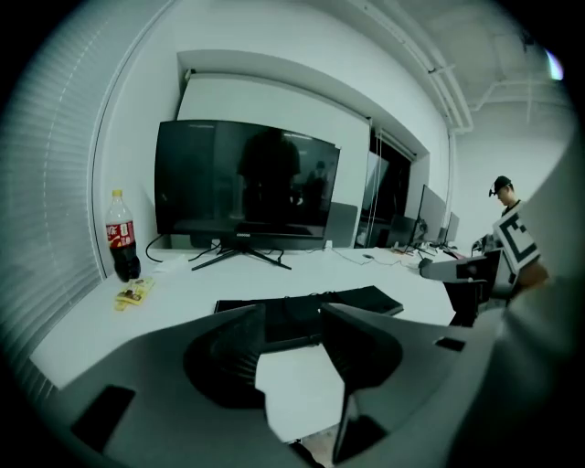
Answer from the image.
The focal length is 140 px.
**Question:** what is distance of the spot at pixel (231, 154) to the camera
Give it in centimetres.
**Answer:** 37.0cm from the camera.

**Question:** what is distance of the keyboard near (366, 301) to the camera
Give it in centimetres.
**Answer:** 26.5cm from the camera.

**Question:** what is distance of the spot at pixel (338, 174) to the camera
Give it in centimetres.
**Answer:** 87.4cm from the camera.

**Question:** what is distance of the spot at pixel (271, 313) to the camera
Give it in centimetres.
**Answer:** 26.0cm from the camera.

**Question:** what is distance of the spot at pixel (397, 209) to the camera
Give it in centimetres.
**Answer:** 139.2cm from the camera.

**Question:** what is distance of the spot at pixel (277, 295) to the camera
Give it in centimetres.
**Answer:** 34.4cm from the camera.

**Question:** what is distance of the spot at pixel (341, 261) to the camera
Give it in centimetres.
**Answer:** Roughly 59.9cm from the viewpoint.

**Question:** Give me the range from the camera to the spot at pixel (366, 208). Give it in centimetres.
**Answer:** The spot at pixel (366, 208) sits about 116.5cm away.

